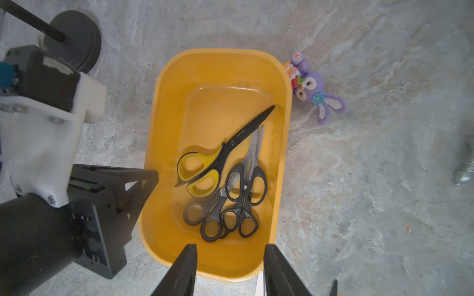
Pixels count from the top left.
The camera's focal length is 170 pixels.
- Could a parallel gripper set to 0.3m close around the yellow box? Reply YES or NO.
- YES
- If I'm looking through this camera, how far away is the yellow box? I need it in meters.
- 0.263m
